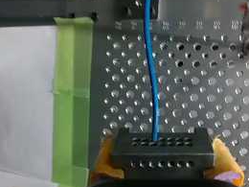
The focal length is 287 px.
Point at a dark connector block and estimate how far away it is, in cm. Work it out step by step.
Location: (145, 153)
Edge pixels: (111, 153), (213, 153)
Size in the image = 213 - 111 = 102 px
Physical size ≈ 4.1 cm
Depth = focal length × physical size / size in the image = 287 × 4.1 / 102 = 11.5 cm
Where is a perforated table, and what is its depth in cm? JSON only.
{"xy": [221, 105], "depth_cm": 33.8}
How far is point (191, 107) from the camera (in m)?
0.343
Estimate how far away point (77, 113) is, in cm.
37.6
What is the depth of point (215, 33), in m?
0.334
